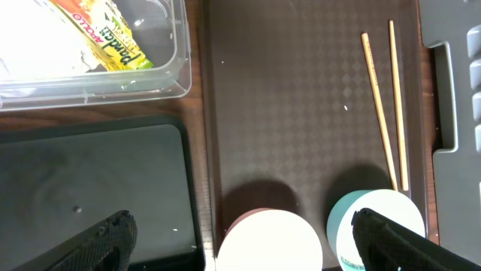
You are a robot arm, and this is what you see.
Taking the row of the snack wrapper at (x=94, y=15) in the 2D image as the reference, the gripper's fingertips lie below it.
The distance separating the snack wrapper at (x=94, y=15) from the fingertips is 258 millimetres.
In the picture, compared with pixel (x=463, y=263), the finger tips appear higher.
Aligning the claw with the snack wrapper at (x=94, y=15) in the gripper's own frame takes 148 millimetres to the left and 74 millimetres up.
